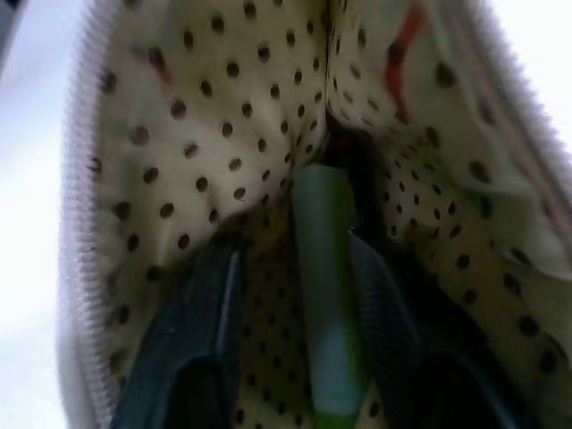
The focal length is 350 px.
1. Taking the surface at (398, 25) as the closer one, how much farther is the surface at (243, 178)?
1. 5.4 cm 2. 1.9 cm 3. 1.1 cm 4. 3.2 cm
4. 3.2 cm
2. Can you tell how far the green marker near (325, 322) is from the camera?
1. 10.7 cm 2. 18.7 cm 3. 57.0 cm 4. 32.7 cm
1. 10.7 cm
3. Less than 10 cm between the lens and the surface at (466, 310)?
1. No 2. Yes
2. Yes
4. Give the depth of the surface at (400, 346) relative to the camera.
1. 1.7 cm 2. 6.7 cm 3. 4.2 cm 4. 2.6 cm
2. 6.7 cm
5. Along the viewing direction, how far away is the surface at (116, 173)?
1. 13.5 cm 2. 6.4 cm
2. 6.4 cm
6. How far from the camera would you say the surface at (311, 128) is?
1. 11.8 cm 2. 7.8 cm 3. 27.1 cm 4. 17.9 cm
1. 11.8 cm
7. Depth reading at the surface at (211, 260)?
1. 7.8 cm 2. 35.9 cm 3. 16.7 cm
1. 7.8 cm
